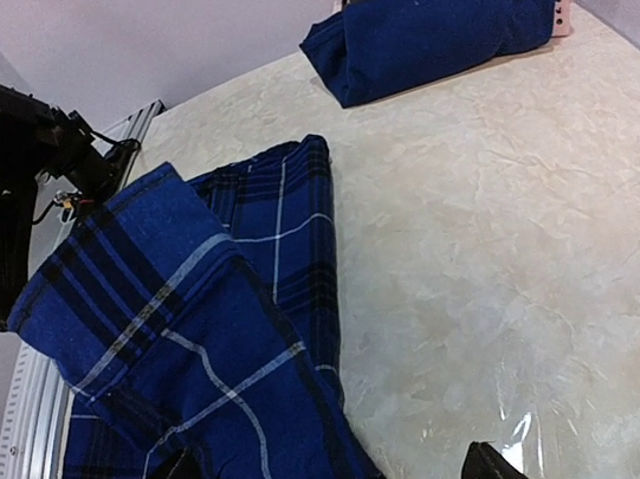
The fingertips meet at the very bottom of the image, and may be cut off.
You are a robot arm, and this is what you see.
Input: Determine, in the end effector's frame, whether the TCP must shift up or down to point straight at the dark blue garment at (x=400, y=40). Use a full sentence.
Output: For pointing at the dark blue garment at (x=400, y=40), the required vertical shift in gripper coordinates is up.
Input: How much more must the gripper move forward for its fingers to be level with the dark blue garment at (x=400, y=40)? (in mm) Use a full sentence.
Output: The gripper's remaining advance to be level with the dark blue garment at (x=400, y=40) is 375 millimeters.
